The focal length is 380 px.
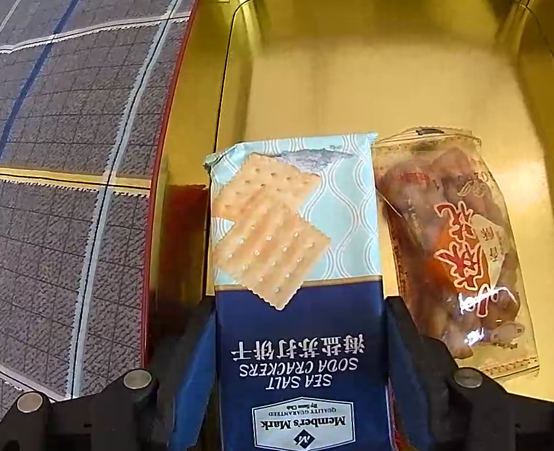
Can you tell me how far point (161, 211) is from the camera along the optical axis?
10.9cm

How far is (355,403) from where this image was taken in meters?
0.10

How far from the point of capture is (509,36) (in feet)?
0.52

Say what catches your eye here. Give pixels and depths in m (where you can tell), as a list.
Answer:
- clear twist pack (458, 247)
- checked tabletop (14, 173): 0.188 m
- blue cracker pack (297, 315): 0.108 m

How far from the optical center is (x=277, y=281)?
0.11 meters

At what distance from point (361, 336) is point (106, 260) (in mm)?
117

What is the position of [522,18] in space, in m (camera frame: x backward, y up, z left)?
(-0.159, 0.117, -0.139)

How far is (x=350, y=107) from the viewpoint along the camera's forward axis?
0.16m

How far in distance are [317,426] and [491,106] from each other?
5.99 inches

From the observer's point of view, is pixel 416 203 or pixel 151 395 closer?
pixel 151 395

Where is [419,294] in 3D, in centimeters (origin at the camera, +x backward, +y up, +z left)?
(-11.6, -2.3, -4.6)

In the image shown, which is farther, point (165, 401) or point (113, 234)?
point (113, 234)

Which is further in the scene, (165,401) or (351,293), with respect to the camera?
(351,293)

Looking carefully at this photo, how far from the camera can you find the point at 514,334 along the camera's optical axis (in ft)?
0.36

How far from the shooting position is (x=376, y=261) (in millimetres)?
111

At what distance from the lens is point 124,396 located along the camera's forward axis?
0.07 metres

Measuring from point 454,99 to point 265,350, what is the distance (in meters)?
0.14

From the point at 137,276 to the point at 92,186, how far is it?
0.06 meters
